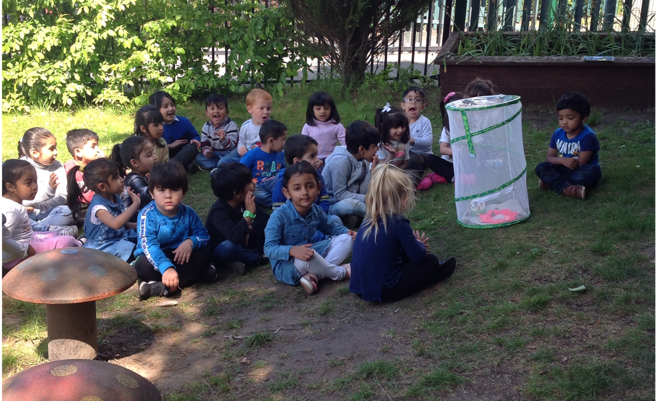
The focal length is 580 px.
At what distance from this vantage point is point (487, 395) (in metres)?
2.84

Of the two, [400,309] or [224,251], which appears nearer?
[400,309]

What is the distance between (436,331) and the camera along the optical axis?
11.3ft

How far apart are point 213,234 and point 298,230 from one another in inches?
30.3

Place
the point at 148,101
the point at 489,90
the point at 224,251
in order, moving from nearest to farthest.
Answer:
the point at 224,251 → the point at 489,90 → the point at 148,101

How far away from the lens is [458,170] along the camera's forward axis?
4.76m

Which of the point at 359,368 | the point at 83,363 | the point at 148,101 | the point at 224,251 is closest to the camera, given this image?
the point at 83,363

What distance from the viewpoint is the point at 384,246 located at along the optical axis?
12.4ft

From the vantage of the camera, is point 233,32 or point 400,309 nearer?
point 400,309

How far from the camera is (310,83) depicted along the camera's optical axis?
961cm

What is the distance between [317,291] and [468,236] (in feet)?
4.53

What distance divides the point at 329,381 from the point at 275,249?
4.40 feet

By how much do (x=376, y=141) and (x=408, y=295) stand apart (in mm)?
1787

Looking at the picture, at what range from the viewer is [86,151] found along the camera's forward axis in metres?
5.38

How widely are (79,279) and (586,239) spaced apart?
3443mm

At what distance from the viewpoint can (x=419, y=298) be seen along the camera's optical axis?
3900 millimetres

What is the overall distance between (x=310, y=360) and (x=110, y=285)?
1.18 metres

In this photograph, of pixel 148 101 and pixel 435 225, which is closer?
pixel 435 225

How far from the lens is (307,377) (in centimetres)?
316

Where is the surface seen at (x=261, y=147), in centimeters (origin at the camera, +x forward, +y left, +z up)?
(577, 66, 52)

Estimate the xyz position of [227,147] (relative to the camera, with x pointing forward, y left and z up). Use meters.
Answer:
(7.06, 1.22, 0.64)

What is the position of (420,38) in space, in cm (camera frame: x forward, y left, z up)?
(1598, -254, 447)

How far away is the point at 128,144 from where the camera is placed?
500 cm
